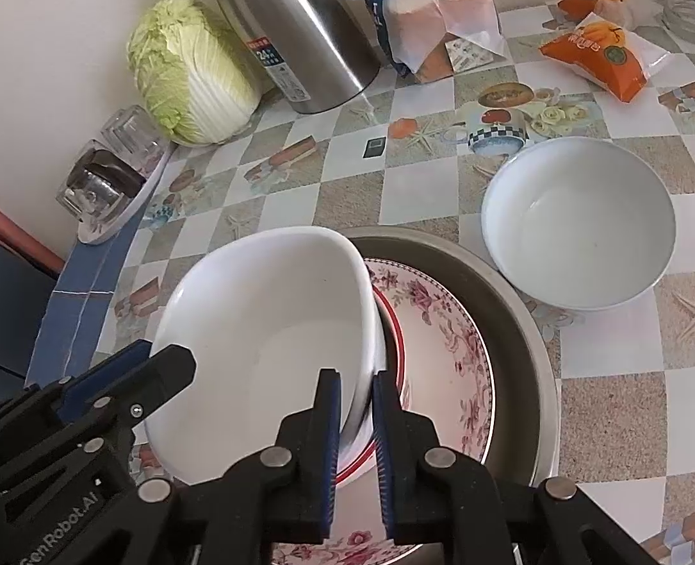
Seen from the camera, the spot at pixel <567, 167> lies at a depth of 21.2 cm.
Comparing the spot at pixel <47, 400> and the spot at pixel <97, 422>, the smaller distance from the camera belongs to the spot at pixel <97, 422>.
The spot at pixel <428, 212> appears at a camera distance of 29.8 cm.
